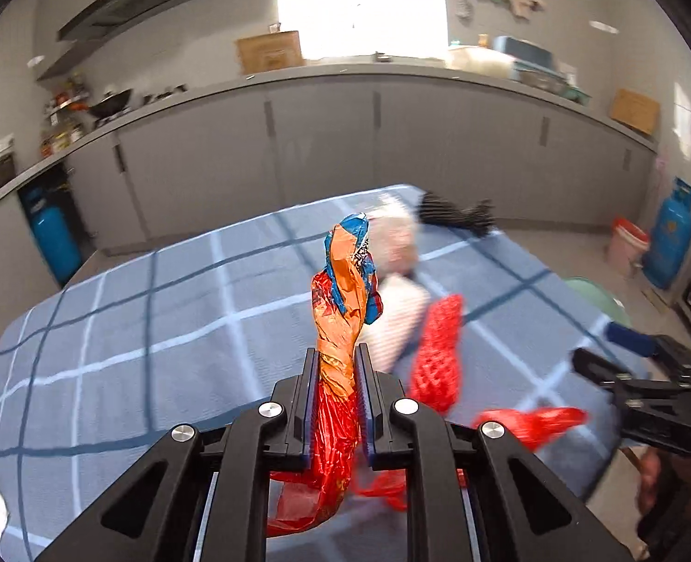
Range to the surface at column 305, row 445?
68mm.

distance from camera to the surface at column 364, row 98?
953mm.

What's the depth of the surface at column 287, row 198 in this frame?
1219mm.

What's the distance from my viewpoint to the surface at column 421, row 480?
50mm.

